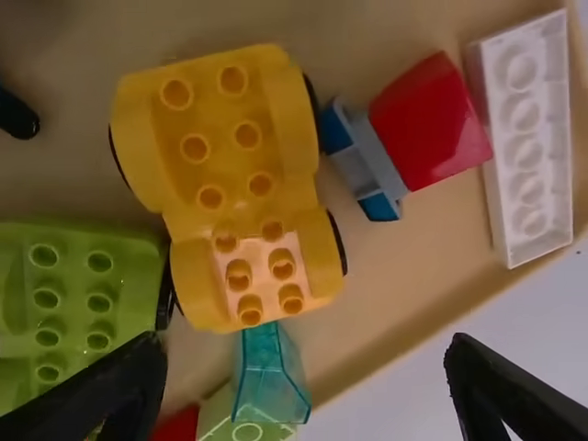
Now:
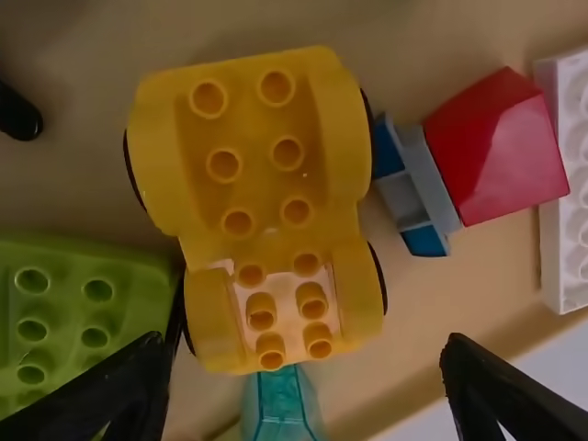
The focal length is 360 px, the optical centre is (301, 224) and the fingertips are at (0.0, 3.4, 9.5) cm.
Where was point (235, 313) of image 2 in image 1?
[216, 277]
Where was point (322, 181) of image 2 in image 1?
[278, 158]
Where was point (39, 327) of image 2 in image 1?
[52, 296]
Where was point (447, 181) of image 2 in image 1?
[391, 153]
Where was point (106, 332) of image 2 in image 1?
[108, 298]
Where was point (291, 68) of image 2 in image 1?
[244, 64]
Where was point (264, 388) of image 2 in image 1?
[248, 344]
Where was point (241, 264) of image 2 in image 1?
[217, 234]
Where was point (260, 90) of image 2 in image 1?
[219, 84]
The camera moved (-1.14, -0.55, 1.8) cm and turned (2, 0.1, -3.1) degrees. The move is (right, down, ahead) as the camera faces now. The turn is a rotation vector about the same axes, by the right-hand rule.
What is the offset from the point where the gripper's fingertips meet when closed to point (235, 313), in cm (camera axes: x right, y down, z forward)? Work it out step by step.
Match in image 1: (216, 277)
Lens distortion: small
Without the rotation = (216, 277) rotated by (-2, -0.1, 3.1) degrees = (212, 285)
Disparity in y = 285 - 313 = -28 px
Pixels from centre = 285 - 224 = 61 px
Depth = (focal length * move down - pixels from centre * move ahead) / disparity = (360 * (-0.55) - 61 * 1.8) / (-28) = (-198 - 109.8) / (-28) = -307.8 / (-28) = 11.0 cm
Right of the camera = (x - centre x) * depth / focal length = (235 - 301) * 11.0 / 360 = -2.0 cm
Down from the camera = (y - centre y) * depth / focal length = (313 - 224) * 11.0 / 360 = 2.7 cm
From the fingertips = (right, down, depth) - fingertips = (-2.0, 2.7, 11.0) - (0.0, 3.4, 9.5) = (-2.0, -0.7, 1.5) cm
Would closing now pinch that exact spot? no
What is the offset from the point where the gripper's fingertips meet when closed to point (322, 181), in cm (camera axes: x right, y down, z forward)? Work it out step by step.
Match in image 1: (278, 158)
Lens distortion: small
Without the rotation = (278, 158) rotated by (-2, -0.1, 3.1) degrees = (281, 170)
Disparity in x = 281 - 322 = -41 px
Pixels from centre = 281 - 301 = -20 px
Depth = (focal length * move right - pixels from centre * move ahead) / disparity = (360 * (-1.14) - (-20) * 1.8) / (-41) = (-410.4 - (-36)) / (-41) = -374.4 / (-41) = 9.1 cm
Right of the camera = (x - centre x) * depth / focal length = (322 - 301) * 9.1 / 360 = 0.5 cm
Down from the camera = (y - centre y) * depth / focal length = (181 - 224) * 9.1 / 360 = -1.1 cm
From the fingertips = (right, down, depth) - fingertips = (0.5, -1.1, 9.1) - (0.0, 3.4, 9.5) = (0.5, -4.5, -0.4) cm
Would closing now pinch that exact spot? no
